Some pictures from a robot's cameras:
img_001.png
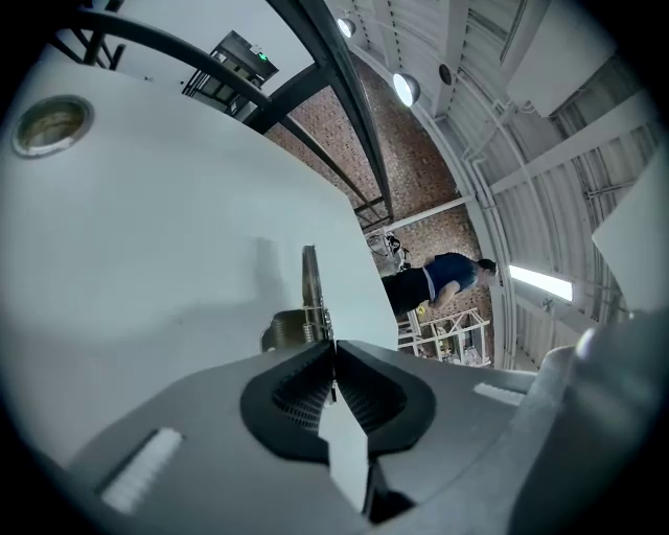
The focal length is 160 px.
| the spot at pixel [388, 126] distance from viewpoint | 265 centimeters |
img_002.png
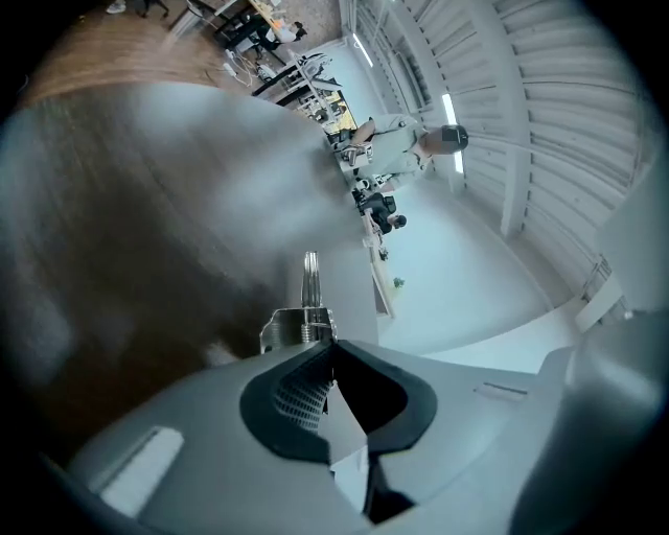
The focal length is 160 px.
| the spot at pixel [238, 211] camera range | 15 centimeters |
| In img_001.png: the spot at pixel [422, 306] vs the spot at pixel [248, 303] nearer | The spot at pixel [248, 303] |
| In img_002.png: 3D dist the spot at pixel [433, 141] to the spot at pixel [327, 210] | 97 centimeters |
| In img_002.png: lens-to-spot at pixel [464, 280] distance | 173 centimeters |
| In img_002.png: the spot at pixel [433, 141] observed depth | 76 centimeters |
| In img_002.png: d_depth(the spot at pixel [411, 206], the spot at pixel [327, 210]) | 290 centimeters |
